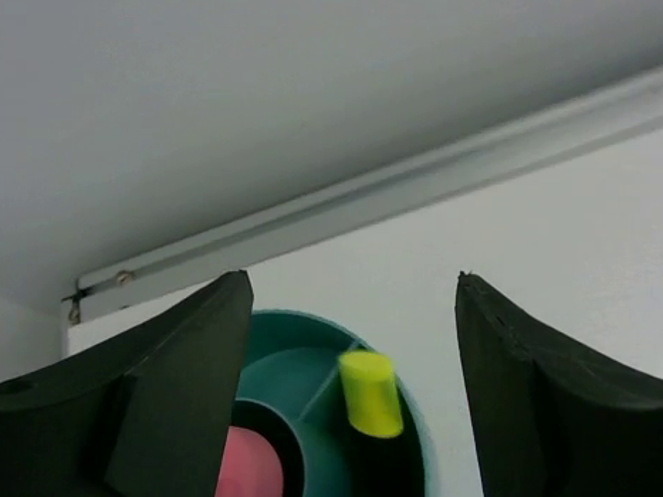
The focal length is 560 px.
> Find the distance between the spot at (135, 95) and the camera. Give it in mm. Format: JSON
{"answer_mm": 328}
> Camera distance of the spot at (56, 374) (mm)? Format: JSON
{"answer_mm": 87}
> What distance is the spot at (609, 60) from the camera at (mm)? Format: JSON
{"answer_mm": 391}
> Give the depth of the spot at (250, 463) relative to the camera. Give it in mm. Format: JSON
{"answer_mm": 189}
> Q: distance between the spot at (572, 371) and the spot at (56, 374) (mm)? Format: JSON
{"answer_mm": 77}
